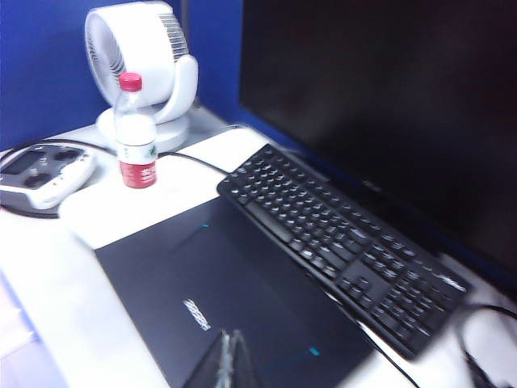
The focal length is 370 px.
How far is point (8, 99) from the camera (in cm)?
74.2
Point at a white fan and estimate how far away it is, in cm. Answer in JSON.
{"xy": [137, 36], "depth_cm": 68.5}
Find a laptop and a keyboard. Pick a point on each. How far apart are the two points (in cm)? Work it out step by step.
Laptop: at (199, 275), depth ≈ 53.4 cm
Keyboard: at (392, 286), depth ≈ 54.9 cm
Offset across the image ≈ 28.5 cm
Depth offset = 54.9 - 53.4 = 1.5 cm
Straight-line distance = sqrt(offset across the image^2 + depth offset^2) = sqrt(28.5^2 + 1.5^2) = 28.5 cm
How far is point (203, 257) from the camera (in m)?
0.559
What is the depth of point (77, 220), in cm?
61.4
